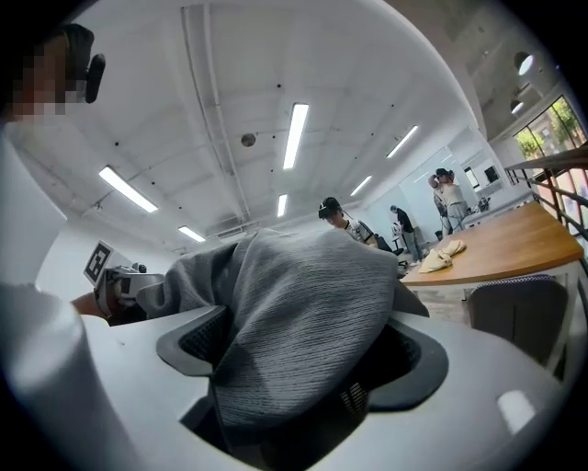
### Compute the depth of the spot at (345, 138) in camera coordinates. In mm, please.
3214 mm

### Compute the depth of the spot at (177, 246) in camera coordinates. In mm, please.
4211 mm

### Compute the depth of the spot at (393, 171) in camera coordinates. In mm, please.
4179 mm

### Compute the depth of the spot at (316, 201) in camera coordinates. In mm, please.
5909 mm

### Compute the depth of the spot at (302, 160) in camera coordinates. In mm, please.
3542 mm

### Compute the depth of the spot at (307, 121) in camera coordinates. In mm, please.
2406 mm

